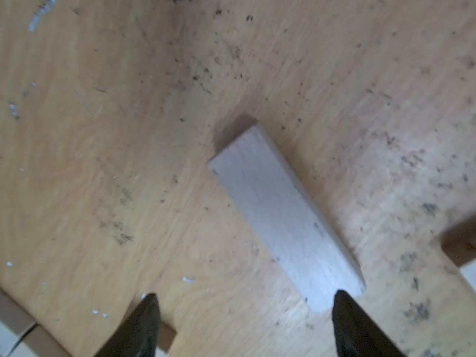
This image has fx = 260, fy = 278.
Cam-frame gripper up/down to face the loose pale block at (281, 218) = Up.
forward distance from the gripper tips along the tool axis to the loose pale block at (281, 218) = 3.1 centimetres.
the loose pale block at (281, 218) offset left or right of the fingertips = Right: 1.8 centimetres.
